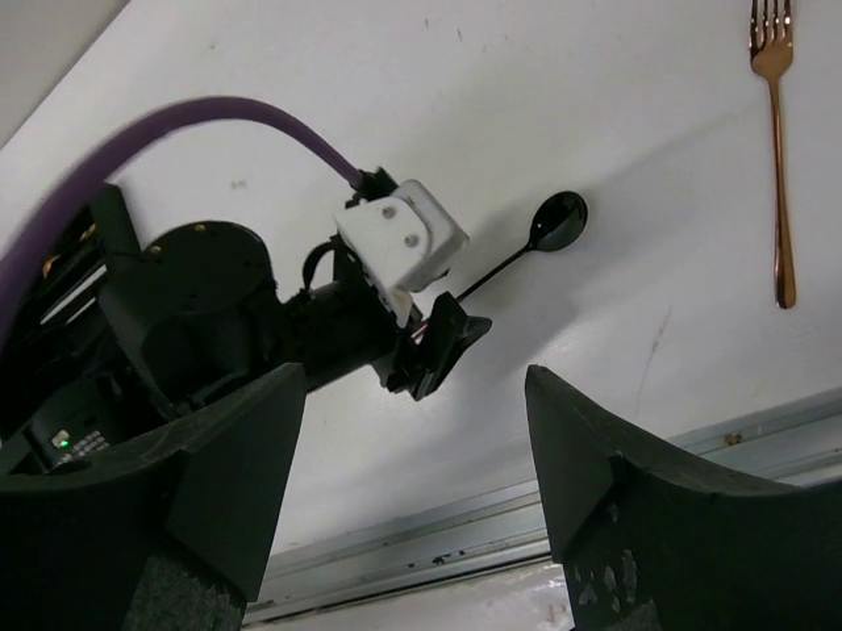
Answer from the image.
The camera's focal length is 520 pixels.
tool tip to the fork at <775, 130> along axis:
229 mm
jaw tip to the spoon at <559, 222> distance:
272 mm
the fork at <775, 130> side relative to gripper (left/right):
right
